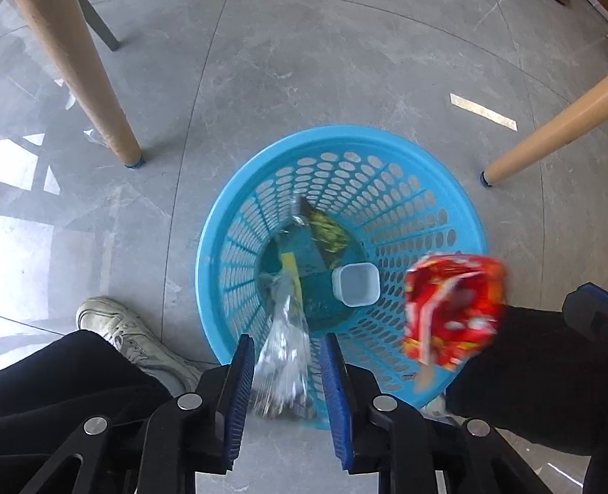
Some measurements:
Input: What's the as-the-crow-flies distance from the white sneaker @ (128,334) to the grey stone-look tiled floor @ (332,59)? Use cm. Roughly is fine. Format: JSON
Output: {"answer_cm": 55}
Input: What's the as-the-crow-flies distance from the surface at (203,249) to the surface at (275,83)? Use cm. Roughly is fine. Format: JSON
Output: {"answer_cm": 38}
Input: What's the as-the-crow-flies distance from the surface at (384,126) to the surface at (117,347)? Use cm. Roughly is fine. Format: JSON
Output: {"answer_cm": 53}
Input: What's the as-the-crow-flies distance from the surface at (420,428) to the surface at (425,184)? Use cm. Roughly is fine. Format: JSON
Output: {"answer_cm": 24}
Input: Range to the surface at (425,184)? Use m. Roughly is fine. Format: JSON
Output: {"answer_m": 0.27}
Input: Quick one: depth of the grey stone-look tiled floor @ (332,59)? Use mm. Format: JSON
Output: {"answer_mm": 494}
